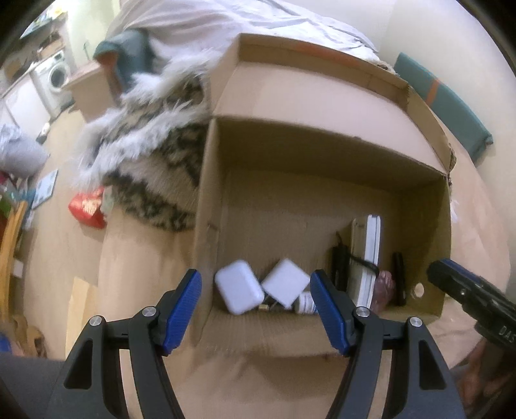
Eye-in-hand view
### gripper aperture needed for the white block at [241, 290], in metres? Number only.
0.042

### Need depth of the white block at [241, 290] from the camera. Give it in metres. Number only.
0.200

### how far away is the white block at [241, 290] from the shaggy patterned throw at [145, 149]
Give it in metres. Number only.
0.194

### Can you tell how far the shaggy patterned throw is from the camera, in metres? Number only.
0.197

